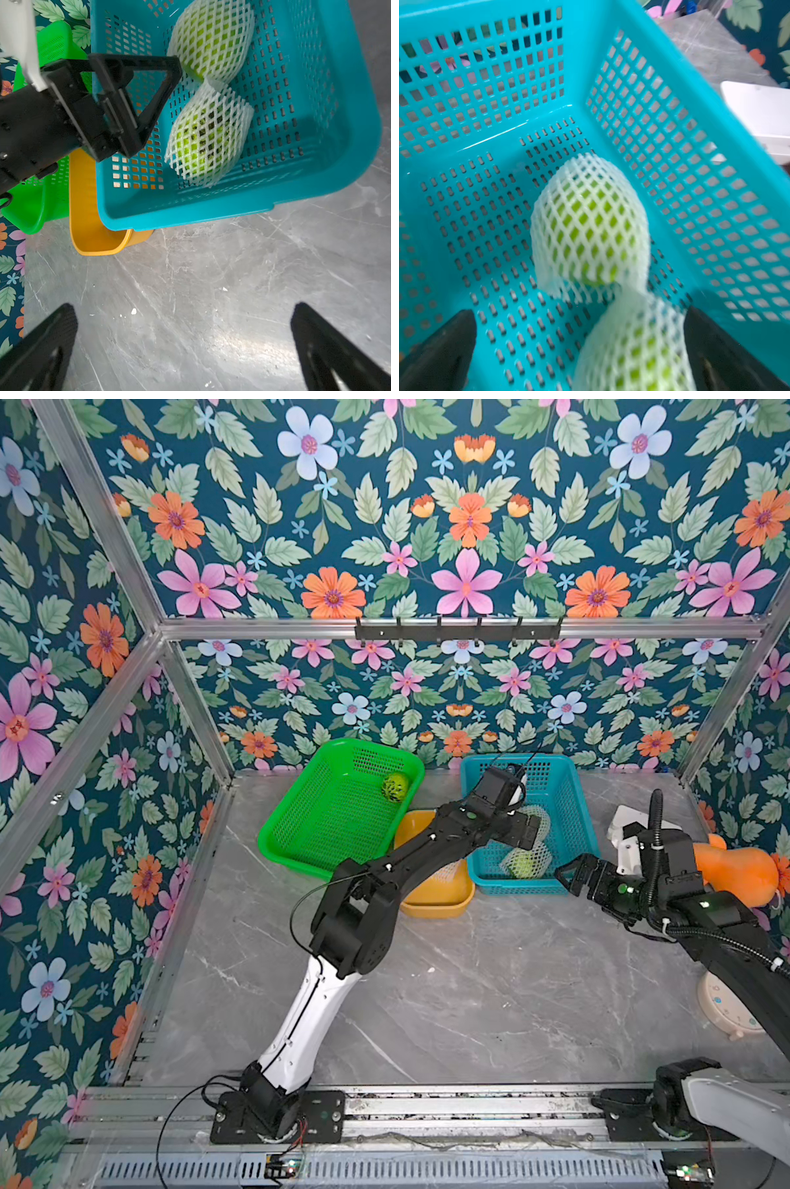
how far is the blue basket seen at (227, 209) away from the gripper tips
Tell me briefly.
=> Looks like 9 cm.
